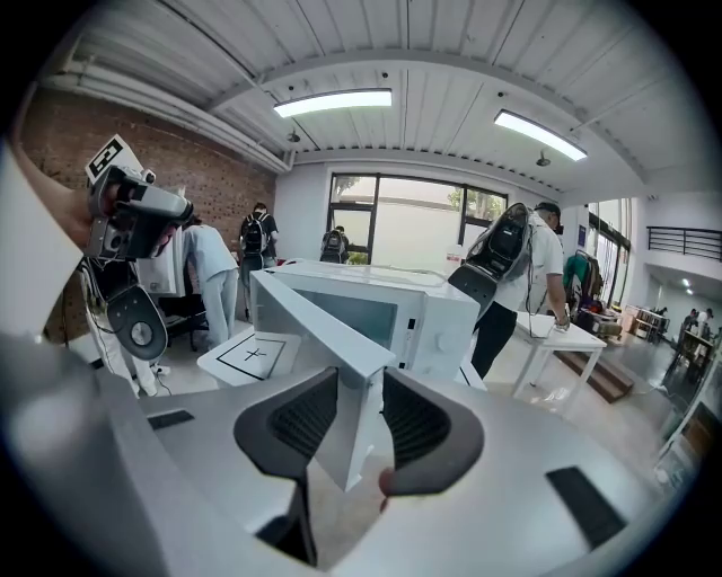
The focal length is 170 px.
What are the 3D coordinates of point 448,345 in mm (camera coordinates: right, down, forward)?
(168, 112, 296)

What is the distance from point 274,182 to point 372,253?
261.2 centimetres

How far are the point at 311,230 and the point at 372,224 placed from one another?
1.23 metres

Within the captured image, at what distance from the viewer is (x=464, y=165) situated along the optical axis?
237.2 cm

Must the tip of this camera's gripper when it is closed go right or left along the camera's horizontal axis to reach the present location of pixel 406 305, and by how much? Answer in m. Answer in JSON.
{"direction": "right", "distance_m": 0.099}

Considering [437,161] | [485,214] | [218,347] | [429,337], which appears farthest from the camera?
[485,214]

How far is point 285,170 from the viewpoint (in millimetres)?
2841

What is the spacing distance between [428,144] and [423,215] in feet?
4.23

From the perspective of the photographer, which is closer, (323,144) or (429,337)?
(429,337)

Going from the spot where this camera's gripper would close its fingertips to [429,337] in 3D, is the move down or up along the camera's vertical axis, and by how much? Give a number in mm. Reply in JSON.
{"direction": "down", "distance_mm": 42}

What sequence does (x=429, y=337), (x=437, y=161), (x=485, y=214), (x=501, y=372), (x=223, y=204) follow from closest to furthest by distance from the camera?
(x=429, y=337) < (x=501, y=372) < (x=223, y=204) < (x=437, y=161) < (x=485, y=214)

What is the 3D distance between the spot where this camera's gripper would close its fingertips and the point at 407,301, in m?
0.25

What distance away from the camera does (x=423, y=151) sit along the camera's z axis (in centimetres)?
243.6

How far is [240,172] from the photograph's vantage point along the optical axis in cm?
219.4

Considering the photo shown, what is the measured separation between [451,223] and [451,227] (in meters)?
0.07

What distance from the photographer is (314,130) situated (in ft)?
6.92

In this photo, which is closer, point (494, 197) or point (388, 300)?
point (388, 300)

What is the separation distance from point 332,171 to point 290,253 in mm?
1903

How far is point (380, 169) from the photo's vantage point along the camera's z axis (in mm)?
2863

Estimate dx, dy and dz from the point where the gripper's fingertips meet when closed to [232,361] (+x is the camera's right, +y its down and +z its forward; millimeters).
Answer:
(-362, 162, 298)

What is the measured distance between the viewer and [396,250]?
3330 mm

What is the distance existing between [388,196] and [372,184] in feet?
1.33

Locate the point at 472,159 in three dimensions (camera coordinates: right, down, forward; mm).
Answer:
(1975, -2267, 2289)

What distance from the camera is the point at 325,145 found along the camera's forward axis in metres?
2.60

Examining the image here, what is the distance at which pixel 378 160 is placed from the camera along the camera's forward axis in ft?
8.76

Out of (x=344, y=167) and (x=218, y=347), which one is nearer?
(x=218, y=347)

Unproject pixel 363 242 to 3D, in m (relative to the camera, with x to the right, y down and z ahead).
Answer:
(0.065, -0.900, 3.402)
